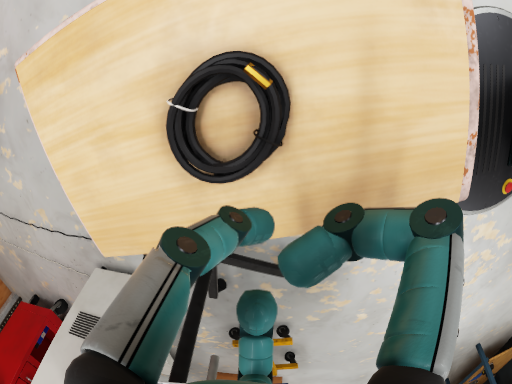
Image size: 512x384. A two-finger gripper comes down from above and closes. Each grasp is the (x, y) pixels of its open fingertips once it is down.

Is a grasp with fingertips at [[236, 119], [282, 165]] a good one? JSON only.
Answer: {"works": true}

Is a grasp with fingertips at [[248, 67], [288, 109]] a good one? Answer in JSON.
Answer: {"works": false, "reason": "too_narrow"}

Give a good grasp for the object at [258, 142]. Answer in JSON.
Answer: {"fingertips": [[178, 51], [224, 120]]}

